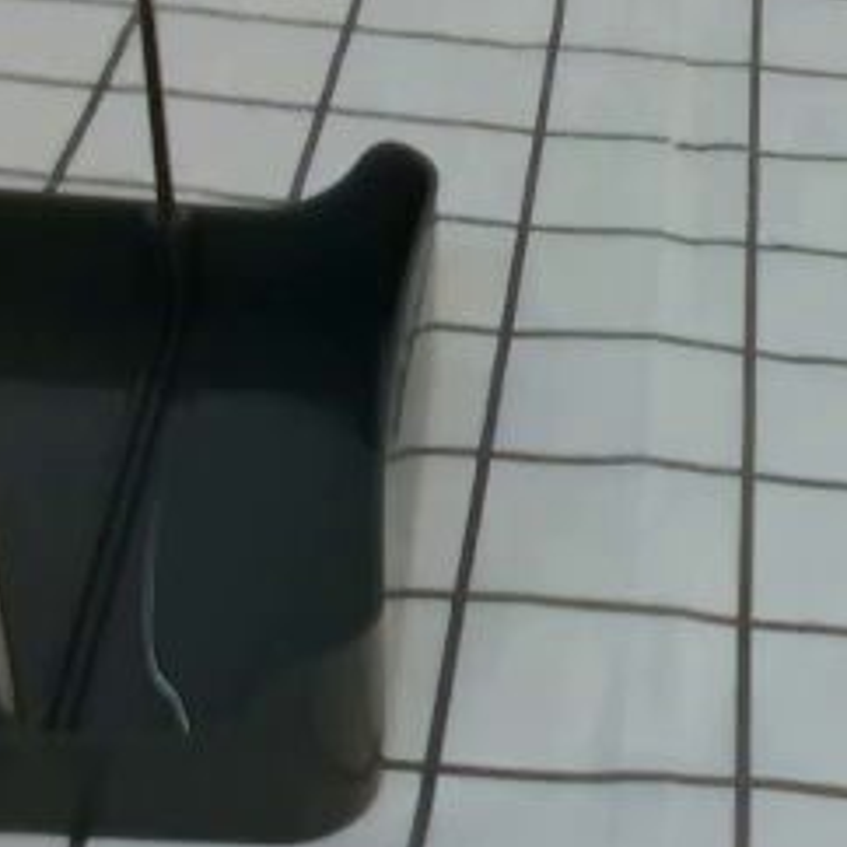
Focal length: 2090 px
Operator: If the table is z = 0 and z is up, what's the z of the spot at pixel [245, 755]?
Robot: 2.0 cm.
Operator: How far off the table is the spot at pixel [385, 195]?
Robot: 2.8 cm.
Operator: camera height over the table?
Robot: 23.6 cm.
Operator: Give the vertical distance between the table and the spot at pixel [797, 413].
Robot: 0.0 cm.
